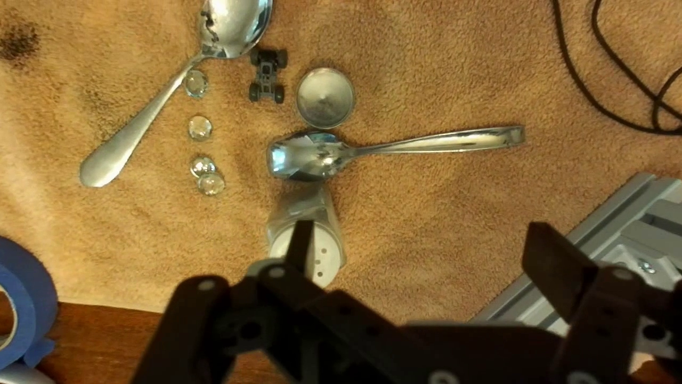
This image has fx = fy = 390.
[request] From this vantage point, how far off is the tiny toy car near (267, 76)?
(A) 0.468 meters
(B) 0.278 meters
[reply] B
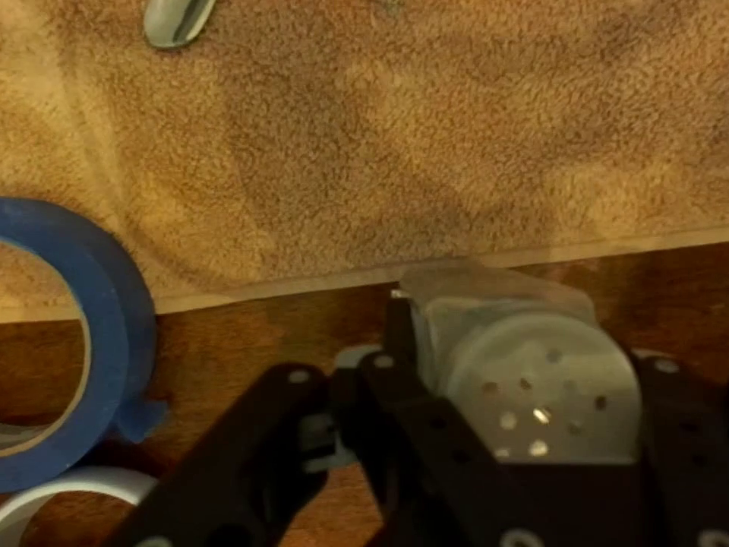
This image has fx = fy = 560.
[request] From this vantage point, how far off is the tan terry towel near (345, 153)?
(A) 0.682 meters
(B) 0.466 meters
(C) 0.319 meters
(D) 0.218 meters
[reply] D
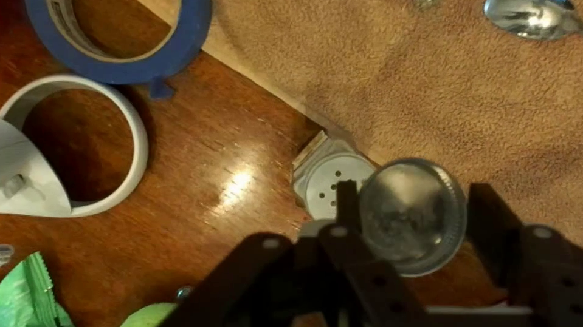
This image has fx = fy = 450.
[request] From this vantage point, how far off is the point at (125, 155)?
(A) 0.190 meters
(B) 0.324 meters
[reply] B
